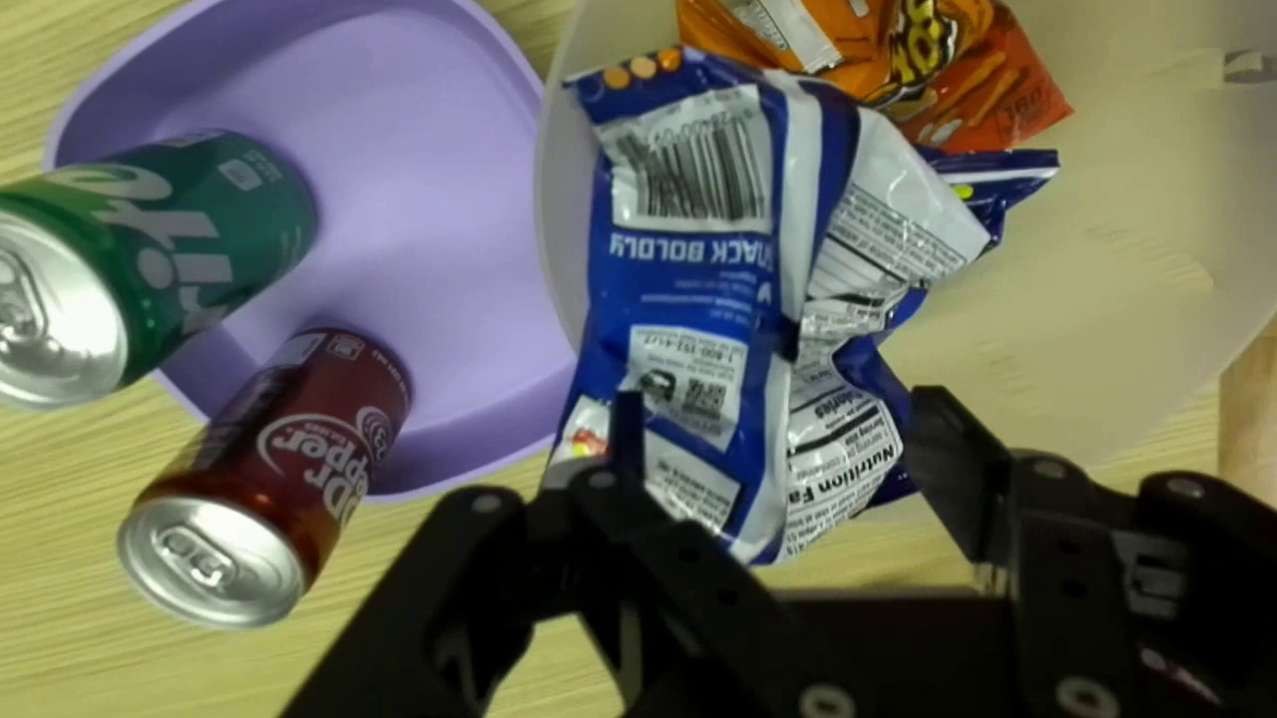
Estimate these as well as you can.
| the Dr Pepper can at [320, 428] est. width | 5.6 centimetres |
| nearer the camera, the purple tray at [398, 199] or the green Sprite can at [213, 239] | the green Sprite can |
